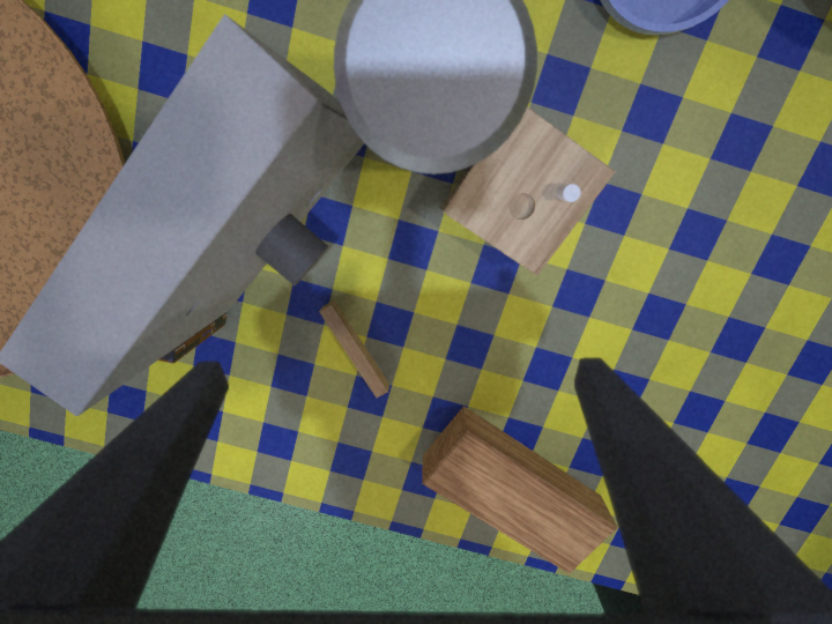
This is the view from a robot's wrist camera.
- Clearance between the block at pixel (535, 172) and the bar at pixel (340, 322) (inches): 3.3 inches
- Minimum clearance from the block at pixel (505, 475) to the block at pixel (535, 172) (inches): 3.8 inches
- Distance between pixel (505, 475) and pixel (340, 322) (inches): 5.2 inches
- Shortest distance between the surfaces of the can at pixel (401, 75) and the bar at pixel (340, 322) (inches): 3.5 inches
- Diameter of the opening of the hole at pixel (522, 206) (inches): 0.5 inches
